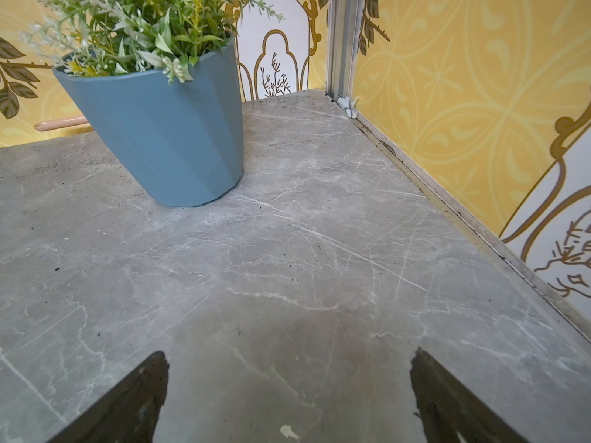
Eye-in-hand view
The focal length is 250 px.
[request] Estimate the camera's range to the surface at x=271, y=26. I need it in centimeters. Just the number.
[reply] 41
[request] What distance separates the surface at x=81, y=59 from the camera, in centimeters? Just the number.
[reply] 16
[request] Let me know the depth of the surface at x=535, y=234. I need it in centimeters. Just the number.
[reply] 25
[request] What depth does the camera see the surface at x=23, y=360 at, in centimeters? Just the number.
[reply] 16
